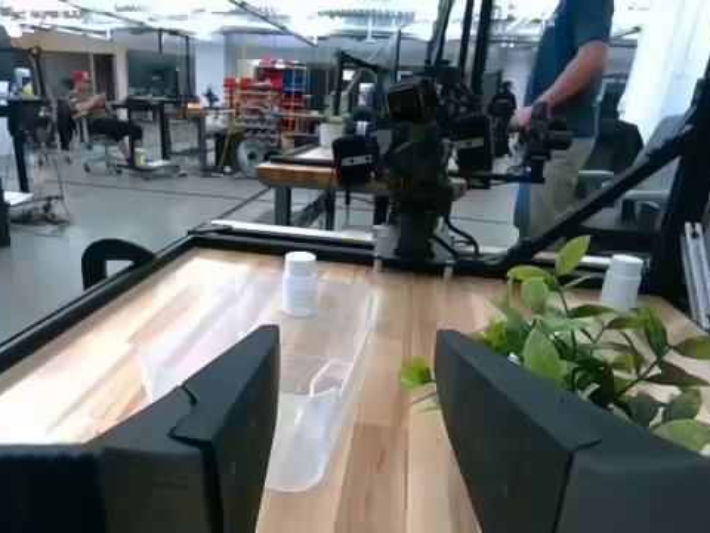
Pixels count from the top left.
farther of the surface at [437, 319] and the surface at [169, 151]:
the surface at [169, 151]
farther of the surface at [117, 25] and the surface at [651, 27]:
the surface at [117, 25]
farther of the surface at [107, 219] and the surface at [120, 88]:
the surface at [120, 88]
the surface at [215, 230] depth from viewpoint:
0.84 meters
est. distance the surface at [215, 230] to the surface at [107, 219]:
2.85 meters
